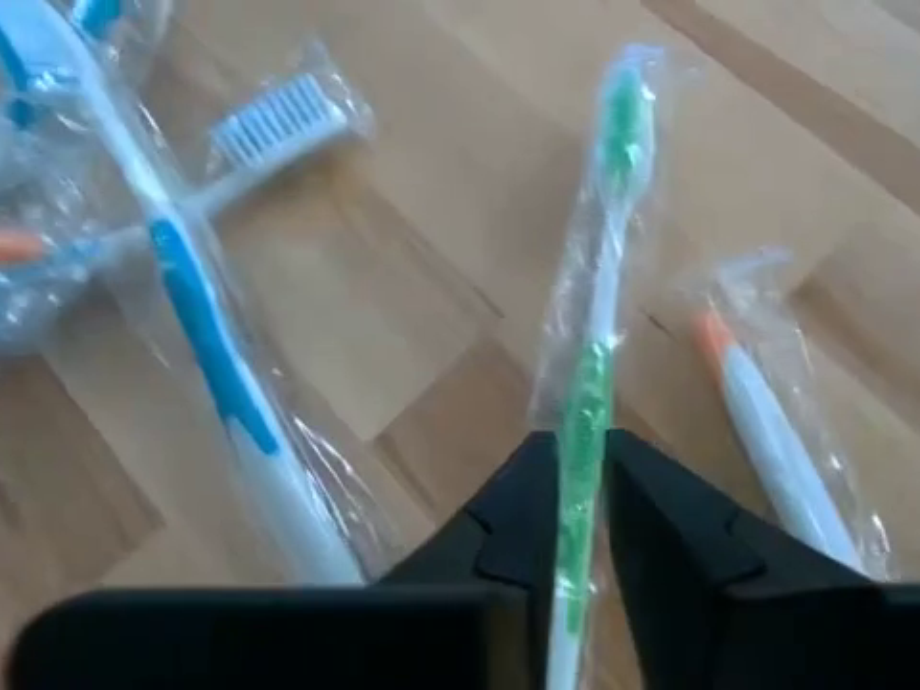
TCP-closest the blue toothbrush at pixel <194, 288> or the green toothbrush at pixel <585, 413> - The green toothbrush
